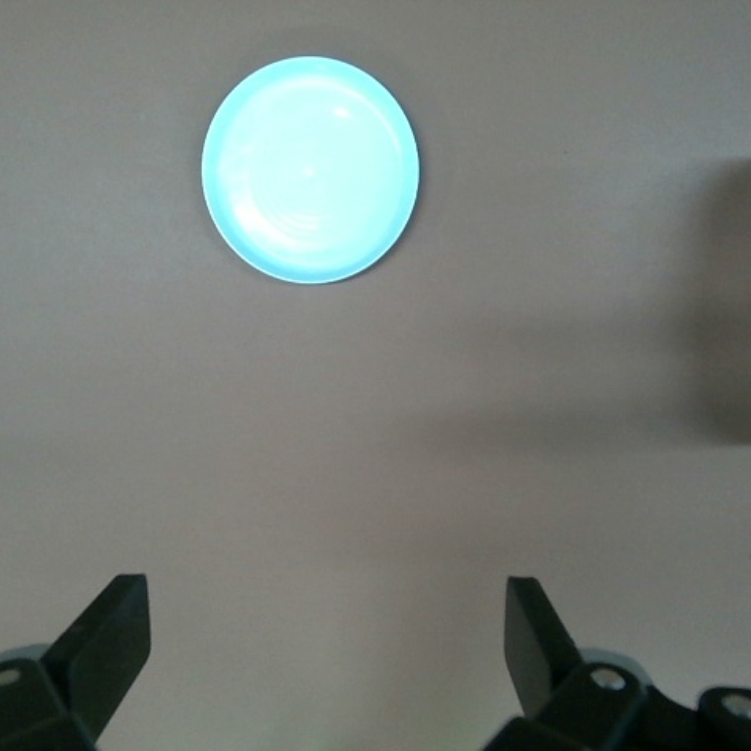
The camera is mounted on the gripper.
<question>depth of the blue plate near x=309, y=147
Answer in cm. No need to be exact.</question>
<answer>Roughly 53 centimetres.</answer>
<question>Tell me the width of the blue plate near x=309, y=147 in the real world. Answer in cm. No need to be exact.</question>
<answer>Roughly 19 centimetres.</answer>
